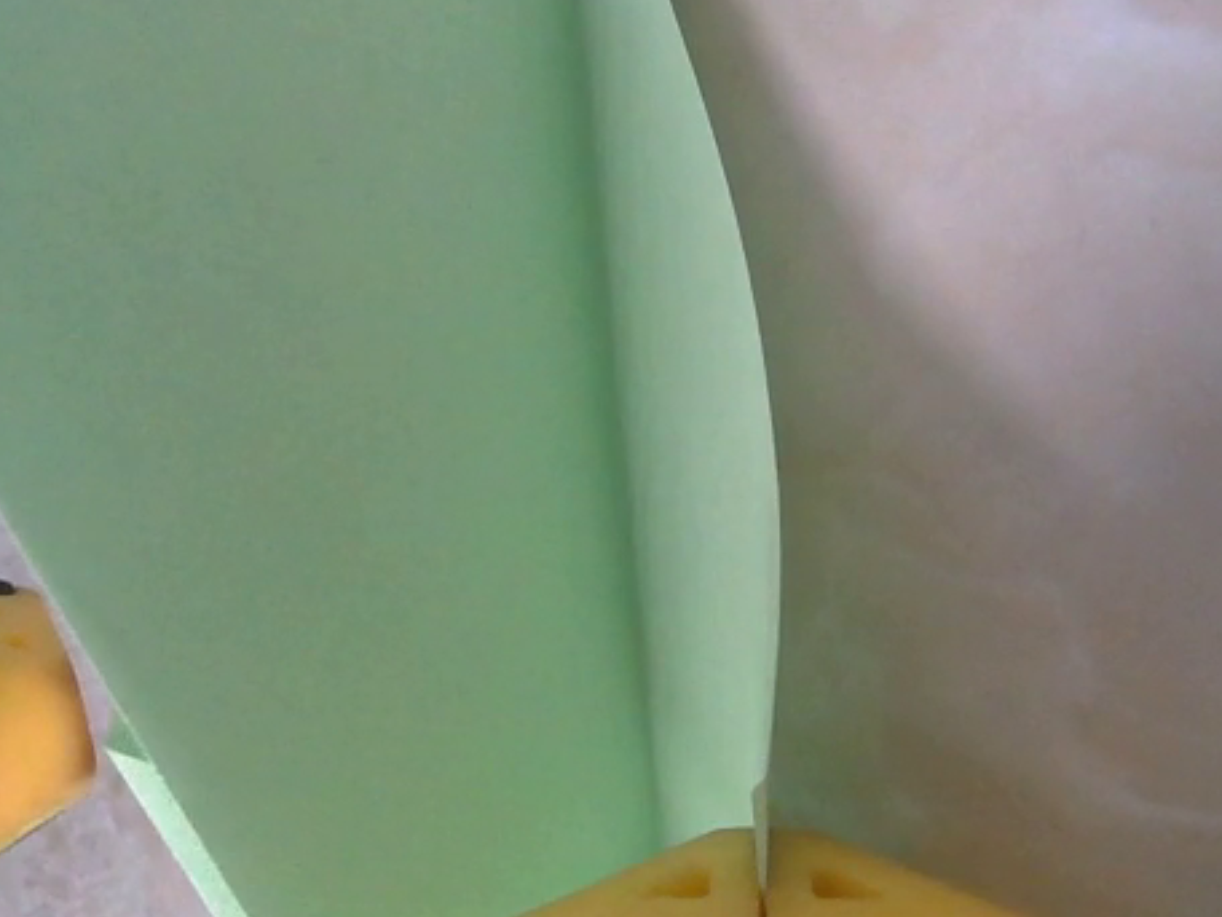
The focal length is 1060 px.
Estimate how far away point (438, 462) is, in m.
0.112
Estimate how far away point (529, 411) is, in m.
0.116
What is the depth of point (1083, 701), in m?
0.083
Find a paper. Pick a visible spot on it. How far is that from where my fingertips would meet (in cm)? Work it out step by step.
Where the fingertips would meet: at (758, 887), depth: about 9.3 cm
Paper: at (272, 215), depth: about 10.4 cm
Ahead = object depth - fingertip depth = 10.4 - 9.3 = 1.1 cm
Right of the fingertips: about -4.8 cm
Down from the fingertips: about -6.2 cm
Straight-line distance = sqrt(ahead^2 + right^2 + down^2) = sqrt(1.1^2 + (-4.8)^2 + (-6.2)^2) = 7.9 cm
